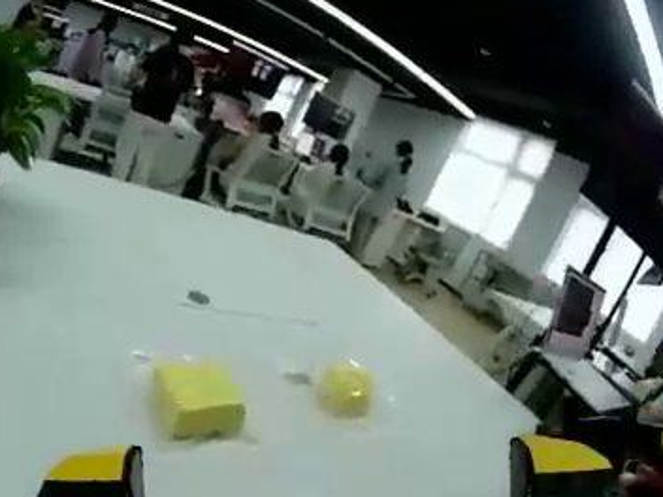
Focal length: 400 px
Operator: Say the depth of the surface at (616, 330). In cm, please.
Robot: 161.6 cm
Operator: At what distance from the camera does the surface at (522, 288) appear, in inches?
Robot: 185.8 in
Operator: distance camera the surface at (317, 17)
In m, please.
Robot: 5.035 m
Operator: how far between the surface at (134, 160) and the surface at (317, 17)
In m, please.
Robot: 3.772 m
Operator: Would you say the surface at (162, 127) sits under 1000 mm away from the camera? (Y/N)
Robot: N
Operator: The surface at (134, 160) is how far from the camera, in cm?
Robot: 265.2 cm
